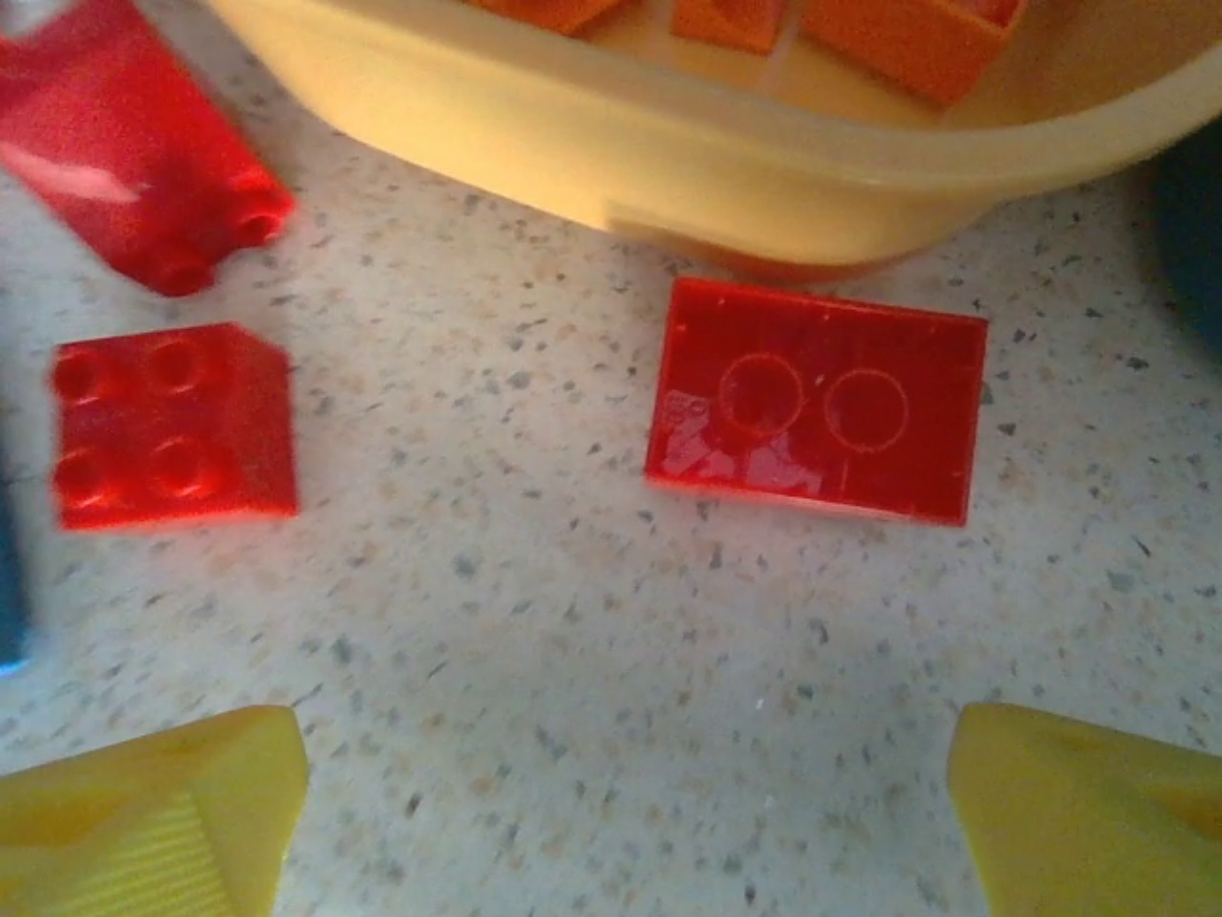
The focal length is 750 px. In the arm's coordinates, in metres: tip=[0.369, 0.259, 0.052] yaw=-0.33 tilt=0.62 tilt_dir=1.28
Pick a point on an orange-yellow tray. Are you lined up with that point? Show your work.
Orange-yellow tray: pixel (669, 163)
Where the gripper would land if it went straight down: (630, 699)
Gap right in the picture ≈ 0.006 m
Gap up in the picture ≈ 0.068 m
Picture right, in the arm's axes = (cos(yaw), sin(yaw)) = (cos(-0.33), sin(-0.33)) = (0.946, -0.324)
Picture up, in the arm's axes = (-sin(yaw), cos(yaw)) = (0.324, 0.946)
Move = gap right × picture right + gap up × picture up = 0.006 × (0.946, -0.324) + 0.068 × (0.324, 0.946) = (0.028, 0.062) m
Target = tip + move = (0.369, 0.259) + (0.028, 0.062) = (0.397, 0.321) m
Distance to move = √(0.028² + 0.062²) = 0.068 m
Lined up (within 0.02 m)? 0.068 ≥ 0.02, so no
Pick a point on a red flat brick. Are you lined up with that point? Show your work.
Red flat brick: pixel (816, 425)
Where the gripper would land if it went straight down: (630, 699)
Gap right in the picture ≈ 0.028 m
Gap up in the picture ≈ 0.044 m
Picture right, in the arm's axes = (cos(yaw), sin(yaw)) = (cos(-0.33), sin(-0.33)) = (0.946, -0.324)
Picture up, in the arm's axes = (-sin(yaw), cos(yaw)) = (0.324, 0.946)
Move = gap right × picture right + gap up × picture up = 0.028 × (0.946, -0.324) + 0.044 × (0.324, 0.946) = (0.041, 0.033) m
Target = tip + move = (0.369, 0.259) + (0.041, 0.033) = (0.410, 0.292) m
Distance to move = √(0.041² + 0.033²) = 0.053 m
Lined up (within 0.02 m)? 0.053 ≥ 0.02, so no
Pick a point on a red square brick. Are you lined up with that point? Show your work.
Red square brick: pixel (170, 425)
Where the gripper would land if it went straight down: (630, 699)
Gap right in the picture ≈ -0.071 m
Gap up in the picture ≈ 0.046 m
Picture right, in the arm's axes = (cos(yaw), sin(yaw)) = (cos(-0.33), sin(-0.33)) = (0.946, -0.324)
Picture up, in the arm's axes = (-sin(yaw), cos(yaw)) = (0.324, 0.946)
Move = gap right × picture right + gap up × picture up = -0.071 × (0.946, -0.324) + 0.046 × (0.324, 0.946) = (-0.052, 0.067) m
Target = tip + move = (0.369, 0.259) + (-0.052, 0.067) = (0.317, 0.326) m
Distance to move = √((-0.052)² + 0.067²) = 0.085 m
Lined up (within 0.02 m)? 0.085 ≥ 0.02, so no
